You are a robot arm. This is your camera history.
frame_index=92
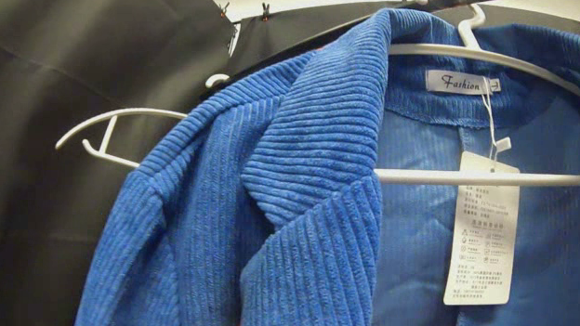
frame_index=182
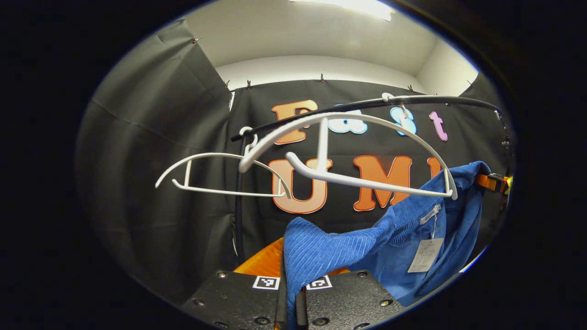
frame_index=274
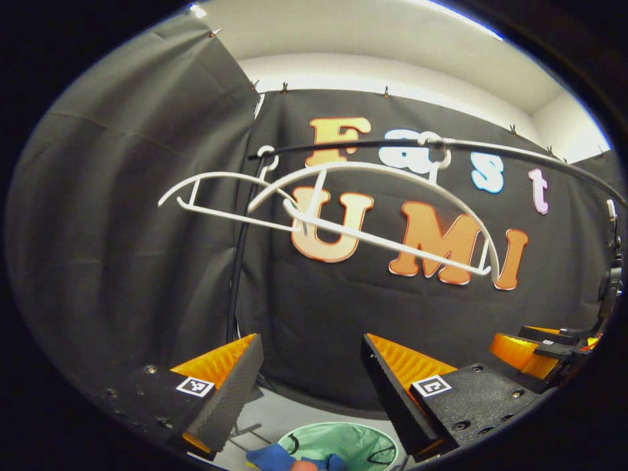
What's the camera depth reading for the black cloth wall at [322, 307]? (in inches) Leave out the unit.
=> 32.3
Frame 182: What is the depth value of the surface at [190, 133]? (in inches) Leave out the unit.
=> 20.7
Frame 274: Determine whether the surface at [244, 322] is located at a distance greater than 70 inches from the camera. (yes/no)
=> No.
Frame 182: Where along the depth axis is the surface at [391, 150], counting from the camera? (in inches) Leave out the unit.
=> 26.4
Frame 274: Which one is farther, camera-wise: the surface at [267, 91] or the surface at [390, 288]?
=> surface at [267, 91]
